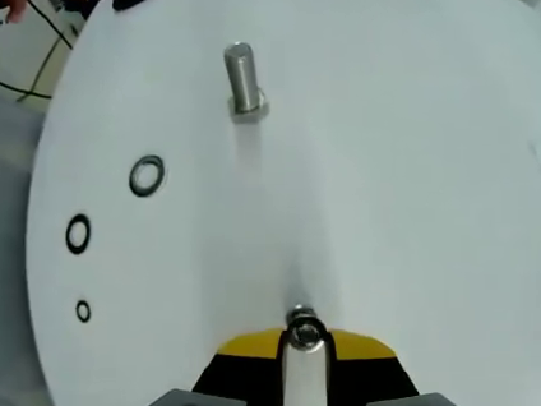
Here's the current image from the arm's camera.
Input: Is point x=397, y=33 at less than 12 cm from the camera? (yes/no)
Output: no
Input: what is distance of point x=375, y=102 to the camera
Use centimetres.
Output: About 21.3 cm from the camera.
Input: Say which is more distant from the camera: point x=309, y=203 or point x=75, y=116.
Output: Point x=75, y=116 is farther.
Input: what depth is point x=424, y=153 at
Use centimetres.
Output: It's about 19.6 cm away.
